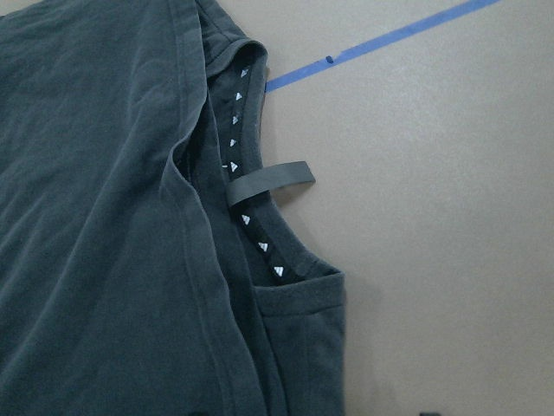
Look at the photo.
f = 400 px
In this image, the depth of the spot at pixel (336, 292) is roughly 8 inches.
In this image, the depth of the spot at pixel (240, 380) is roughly 8 inches.
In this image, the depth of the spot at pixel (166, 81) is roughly 12 inches.
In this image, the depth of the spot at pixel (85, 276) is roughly 9 inches.
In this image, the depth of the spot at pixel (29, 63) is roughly 15 inches.
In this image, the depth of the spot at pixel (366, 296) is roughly 8 inches.
